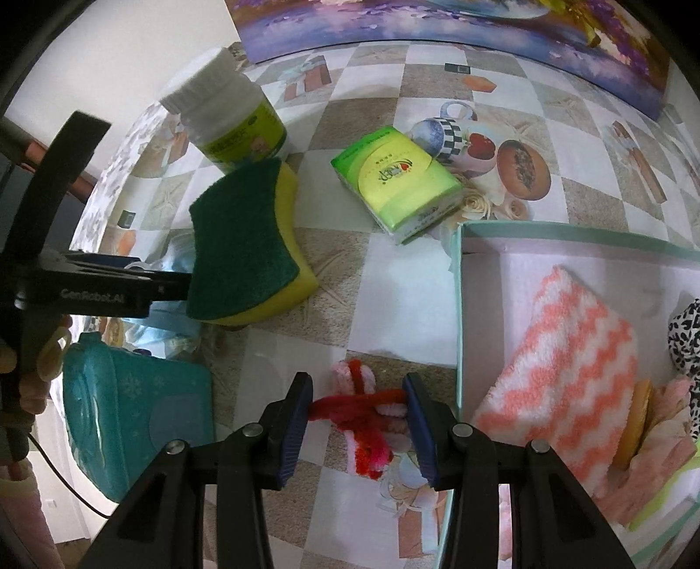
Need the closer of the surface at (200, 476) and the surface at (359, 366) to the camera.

The surface at (200, 476)

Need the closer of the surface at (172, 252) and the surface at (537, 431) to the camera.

The surface at (537, 431)

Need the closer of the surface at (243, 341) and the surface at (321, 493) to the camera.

The surface at (321, 493)

